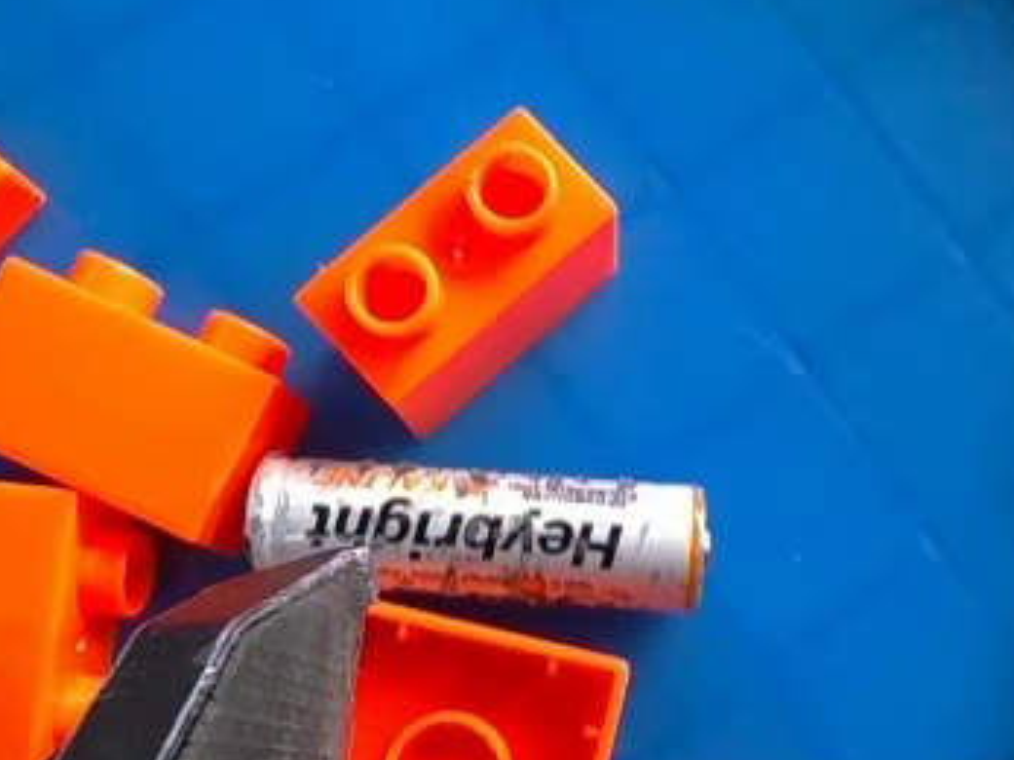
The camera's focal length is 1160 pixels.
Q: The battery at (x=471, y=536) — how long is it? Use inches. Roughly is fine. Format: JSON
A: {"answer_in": 2}
